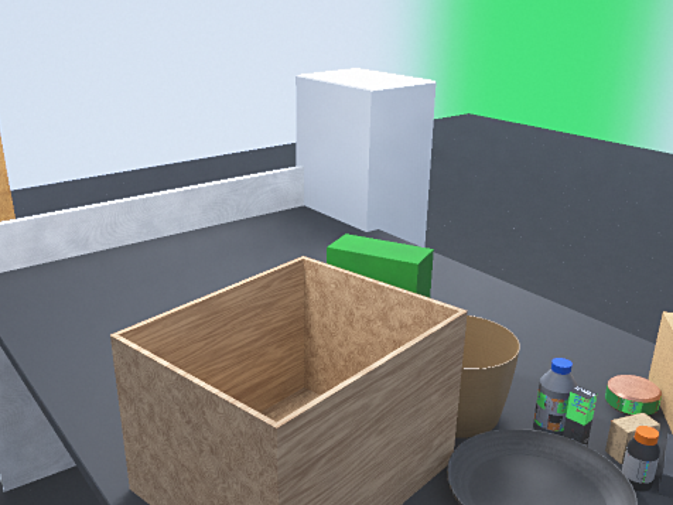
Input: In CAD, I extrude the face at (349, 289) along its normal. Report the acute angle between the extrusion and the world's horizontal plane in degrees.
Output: 0 degrees.
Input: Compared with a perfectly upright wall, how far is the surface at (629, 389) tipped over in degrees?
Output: 88 degrees.
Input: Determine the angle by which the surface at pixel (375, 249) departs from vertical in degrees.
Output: 88 degrees.
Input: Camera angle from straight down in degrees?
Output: 69 degrees.
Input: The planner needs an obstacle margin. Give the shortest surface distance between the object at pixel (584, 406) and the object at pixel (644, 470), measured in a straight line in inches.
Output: 2.7 in.
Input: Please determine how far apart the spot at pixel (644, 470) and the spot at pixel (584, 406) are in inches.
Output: 4.7 in.
